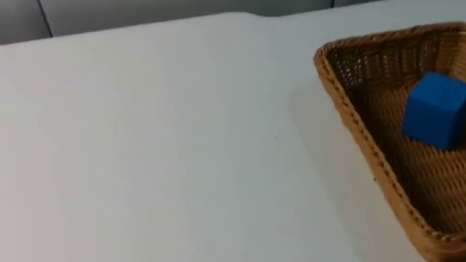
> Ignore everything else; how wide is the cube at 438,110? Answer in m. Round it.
To fit around the cube at 438,110, the fingers should spread 0.06 m.
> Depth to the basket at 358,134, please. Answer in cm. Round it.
The basket at 358,134 appears at a camera distance of 52 cm.
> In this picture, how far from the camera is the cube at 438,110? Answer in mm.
Seen from the camera, the cube at 438,110 lies at a depth of 548 mm.
